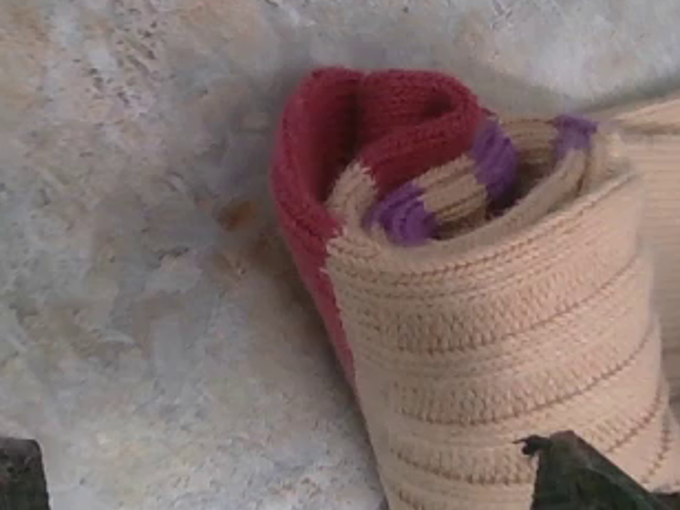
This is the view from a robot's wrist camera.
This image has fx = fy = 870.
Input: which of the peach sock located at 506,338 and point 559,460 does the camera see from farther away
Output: The peach sock located at 506,338.
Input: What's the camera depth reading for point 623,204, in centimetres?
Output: 11.7 centimeters.
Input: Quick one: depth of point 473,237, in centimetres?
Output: 11.1 centimeters.
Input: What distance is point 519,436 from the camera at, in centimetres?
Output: 12.0 centimeters.
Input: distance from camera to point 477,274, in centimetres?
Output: 11.0 centimeters.
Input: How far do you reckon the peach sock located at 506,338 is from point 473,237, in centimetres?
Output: 1.4 centimeters.
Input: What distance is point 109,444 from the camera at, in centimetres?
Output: 11.9 centimeters.
